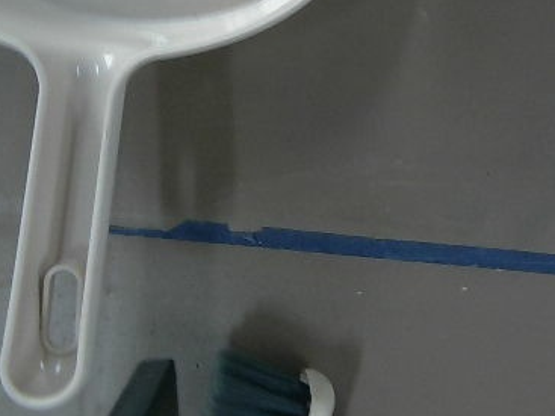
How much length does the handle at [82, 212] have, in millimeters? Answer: 129 millimeters.
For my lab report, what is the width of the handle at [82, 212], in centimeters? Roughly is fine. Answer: 3 centimeters.
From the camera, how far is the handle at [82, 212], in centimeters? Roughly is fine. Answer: 27 centimeters.
